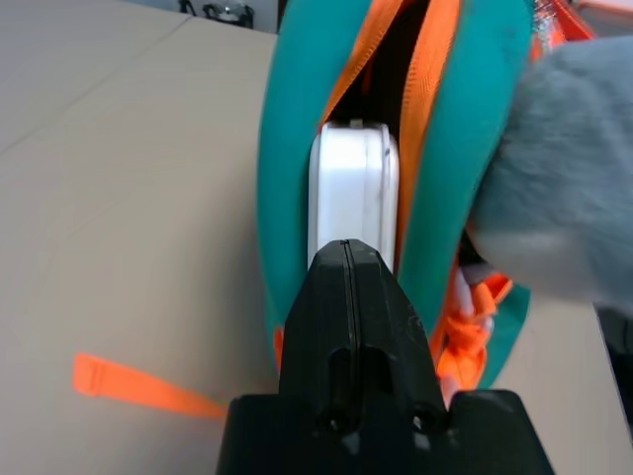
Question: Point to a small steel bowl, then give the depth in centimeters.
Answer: not in view

Question: Locate the pencil case and estimate the distance from the camera (centimeters).
Answer: [355, 203], 12.8 centimeters

